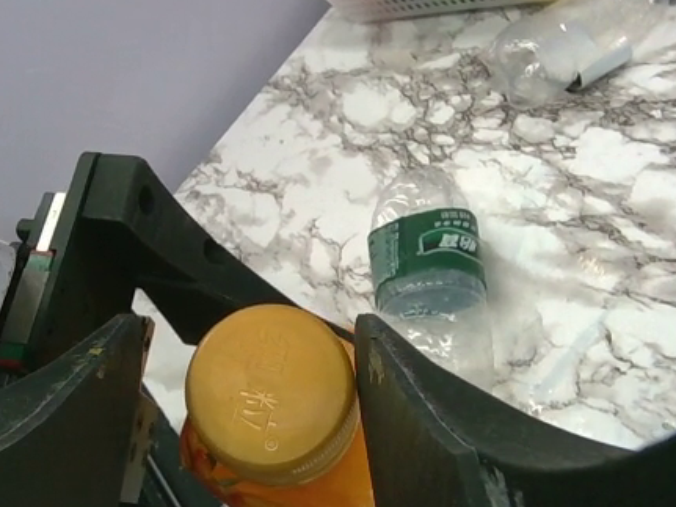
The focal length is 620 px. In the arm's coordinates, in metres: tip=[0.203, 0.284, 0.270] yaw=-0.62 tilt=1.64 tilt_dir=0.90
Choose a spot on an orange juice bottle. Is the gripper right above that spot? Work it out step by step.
Orange juice bottle: pixel (306, 496)
Going straight down, the gripper lands at: (245, 331)
Gap right in the image ~ -0.012 m, ignoring height (the point only appears right of the landing spot because of the viewpoint)
Gap up in the image ~ -0.022 m
Image right, in the arm's axes = (cos(yaw), sin(yaw)) = (cos(-0.62), sin(-0.62)) = (0.814, -0.581)
Image up, in the arm's axes = (-sin(yaw), cos(yaw)) = (0.581, 0.814)
Move = gap right * image right + gap up * image up = -0.012 * (0.814, -0.581) + (-0.022) * (0.581, 0.814) = (-0.023, -0.011) m
Goal = tip + move = (0.203, 0.284) + (-0.023, -0.011) = (0.180, 0.273) m
Distance to move = sqrt((-0.023)**2 + (-0.011)**2) = 0.025 m
Lined up (within 0.02 m)? 0.025 >= 0.02, so no
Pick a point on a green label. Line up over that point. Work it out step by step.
Green label: pixel (432, 270)
Going straight down, the gripper lands at: (245, 331)
Gap right in the image ~ -0.008 m, ignoring height (the point only appears right of the landing spot because of the viewpoint)
Gap up in the image ~ 0.171 m
Image right, in the arm's axes = (cos(yaw), sin(yaw)) = (cos(-0.62), sin(-0.62)) = (0.814, -0.581)
Image up, in the arm's axes = (-sin(yaw), cos(yaw)) = (0.581, 0.814)
Move = gap right * image right + gap up * image up = -0.008 * (0.814, -0.581) + 0.171 * (0.581, 0.814) = (0.093, 0.144) m
Goal = tip + move = (0.203, 0.284) + (0.093, 0.144) = (0.296, 0.428) m
Distance to move = sqrt(0.093**2 + 0.144**2) = 0.171 m
Lined up to begin with (within 0.02 m)? 0.171 >= 0.02, so no
